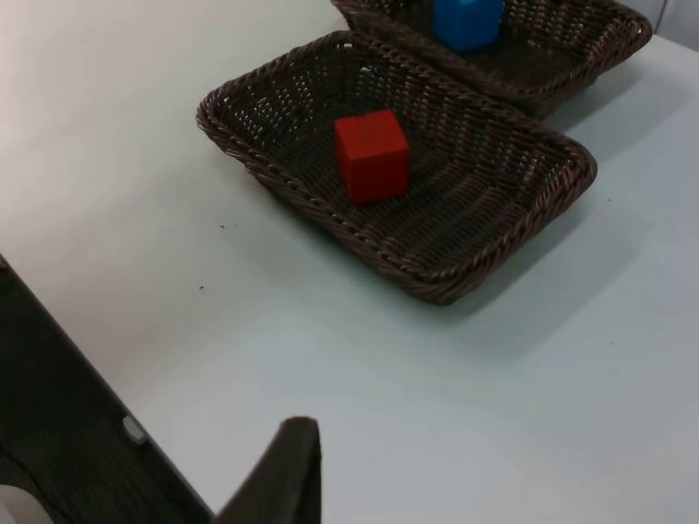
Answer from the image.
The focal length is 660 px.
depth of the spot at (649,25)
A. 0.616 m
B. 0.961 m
A
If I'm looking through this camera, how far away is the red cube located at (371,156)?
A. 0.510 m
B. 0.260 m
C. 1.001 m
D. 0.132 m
A
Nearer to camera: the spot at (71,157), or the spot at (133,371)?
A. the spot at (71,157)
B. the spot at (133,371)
B
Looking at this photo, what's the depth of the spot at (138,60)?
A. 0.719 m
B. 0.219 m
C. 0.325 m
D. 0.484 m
A
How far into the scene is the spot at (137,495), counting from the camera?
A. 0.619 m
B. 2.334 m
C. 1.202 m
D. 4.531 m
C
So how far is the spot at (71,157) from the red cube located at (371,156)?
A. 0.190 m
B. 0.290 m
B
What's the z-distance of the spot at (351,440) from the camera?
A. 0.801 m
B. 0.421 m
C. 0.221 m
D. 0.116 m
B
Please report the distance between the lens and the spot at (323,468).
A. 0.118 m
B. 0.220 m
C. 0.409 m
C
